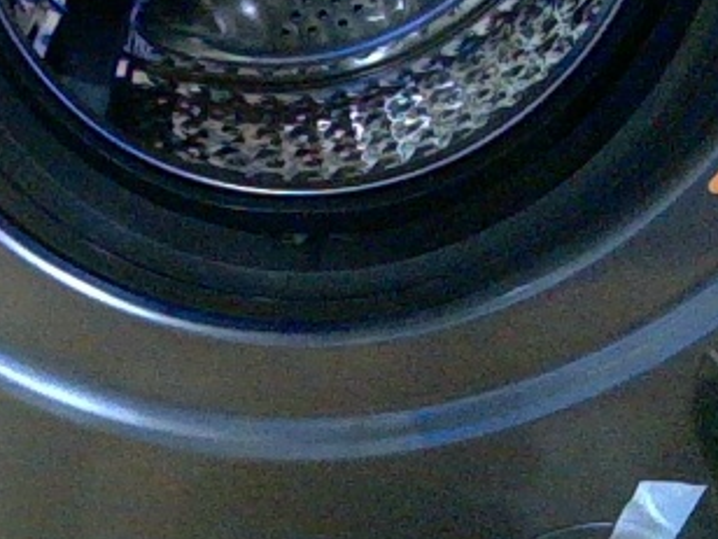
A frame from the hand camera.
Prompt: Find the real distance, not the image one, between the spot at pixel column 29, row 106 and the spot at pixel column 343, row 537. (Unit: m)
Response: 0.324 m.

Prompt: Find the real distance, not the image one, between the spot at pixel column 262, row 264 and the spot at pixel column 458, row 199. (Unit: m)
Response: 0.111 m.

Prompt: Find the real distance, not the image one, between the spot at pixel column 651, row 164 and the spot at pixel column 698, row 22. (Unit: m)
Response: 0.070 m.

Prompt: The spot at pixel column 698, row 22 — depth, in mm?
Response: 411 mm.

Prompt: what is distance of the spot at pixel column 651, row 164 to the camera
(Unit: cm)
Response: 45.1 cm.

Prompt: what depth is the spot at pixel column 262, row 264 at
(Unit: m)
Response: 0.487 m.

